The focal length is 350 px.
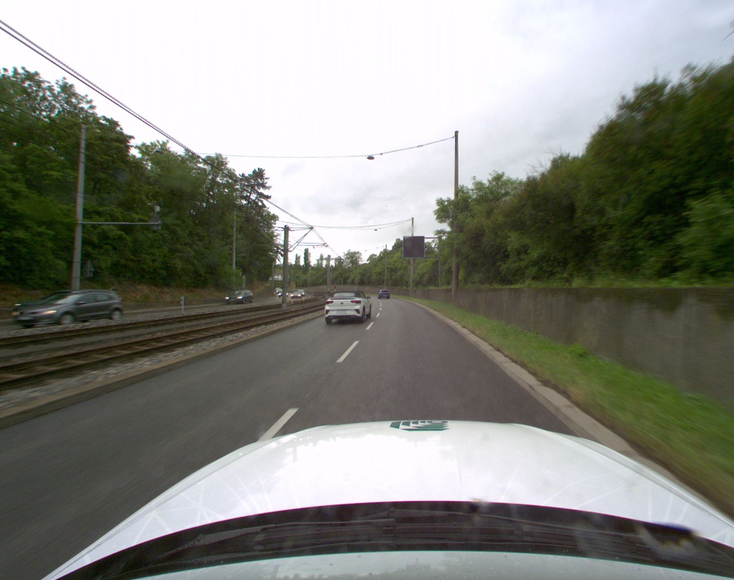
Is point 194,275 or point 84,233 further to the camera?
point 194,275

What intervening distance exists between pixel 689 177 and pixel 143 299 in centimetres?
3465

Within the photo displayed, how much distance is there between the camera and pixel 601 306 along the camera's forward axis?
18.5ft

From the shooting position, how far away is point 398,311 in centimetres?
2308

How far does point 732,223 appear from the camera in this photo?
4.27 metres

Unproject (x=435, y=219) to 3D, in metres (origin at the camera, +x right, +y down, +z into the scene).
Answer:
(4.56, -4.46, 22.23)

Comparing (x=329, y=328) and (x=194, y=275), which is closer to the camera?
(x=329, y=328)

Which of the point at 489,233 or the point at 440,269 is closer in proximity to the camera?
the point at 489,233

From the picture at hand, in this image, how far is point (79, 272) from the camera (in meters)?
25.9

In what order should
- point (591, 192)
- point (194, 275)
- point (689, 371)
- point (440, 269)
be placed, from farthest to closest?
point (194, 275)
point (440, 269)
point (591, 192)
point (689, 371)

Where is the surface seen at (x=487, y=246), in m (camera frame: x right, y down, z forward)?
(5.50, -1.95, 15.26)

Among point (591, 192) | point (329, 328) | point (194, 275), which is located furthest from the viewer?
point (194, 275)

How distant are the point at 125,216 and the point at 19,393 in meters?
28.4

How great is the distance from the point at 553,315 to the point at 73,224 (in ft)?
96.4

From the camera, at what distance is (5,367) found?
810 centimetres

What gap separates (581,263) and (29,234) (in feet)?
92.0

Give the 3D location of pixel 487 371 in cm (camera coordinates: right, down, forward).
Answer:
(229, 150, 634)

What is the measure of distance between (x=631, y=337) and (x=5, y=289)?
29.6 metres

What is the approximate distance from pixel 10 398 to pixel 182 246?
110ft

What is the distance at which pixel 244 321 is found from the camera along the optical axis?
1827cm

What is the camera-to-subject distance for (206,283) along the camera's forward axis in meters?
42.3

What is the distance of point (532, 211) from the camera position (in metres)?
8.86

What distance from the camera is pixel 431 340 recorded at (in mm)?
10251
